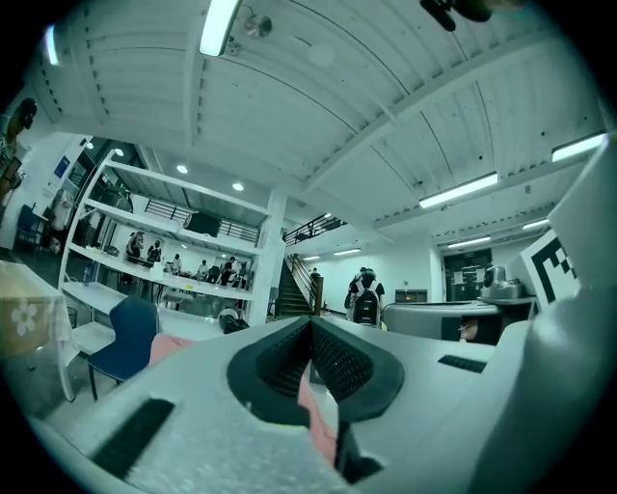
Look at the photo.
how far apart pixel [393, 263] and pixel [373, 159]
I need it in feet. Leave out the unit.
10.1

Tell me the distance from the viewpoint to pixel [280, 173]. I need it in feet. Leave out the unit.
7.1

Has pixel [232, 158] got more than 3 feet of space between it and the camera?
Yes.

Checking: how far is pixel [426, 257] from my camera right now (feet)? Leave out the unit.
10.3

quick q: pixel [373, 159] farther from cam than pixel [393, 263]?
No.

